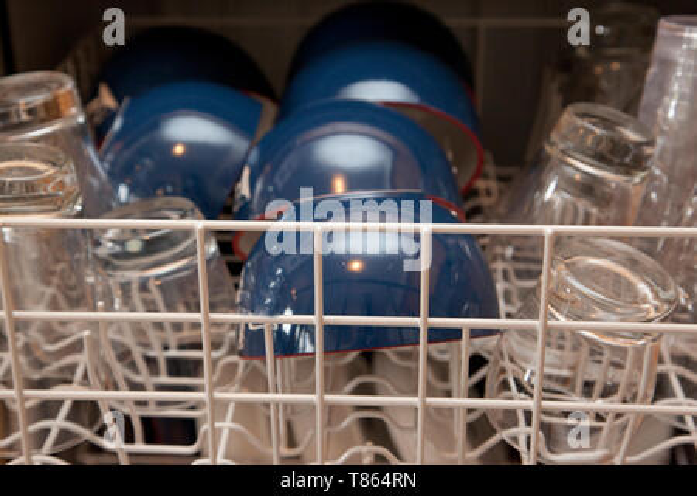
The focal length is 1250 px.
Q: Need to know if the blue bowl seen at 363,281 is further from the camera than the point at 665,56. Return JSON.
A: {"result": false}
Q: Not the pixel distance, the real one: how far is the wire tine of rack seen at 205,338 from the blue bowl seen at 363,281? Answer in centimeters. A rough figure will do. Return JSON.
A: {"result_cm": 9}
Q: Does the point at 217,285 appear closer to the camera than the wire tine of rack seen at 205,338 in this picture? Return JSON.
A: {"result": false}
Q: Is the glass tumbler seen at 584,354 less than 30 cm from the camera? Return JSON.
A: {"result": false}
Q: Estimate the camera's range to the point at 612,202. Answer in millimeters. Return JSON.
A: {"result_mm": 737}
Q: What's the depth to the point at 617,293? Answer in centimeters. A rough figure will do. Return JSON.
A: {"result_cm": 64}
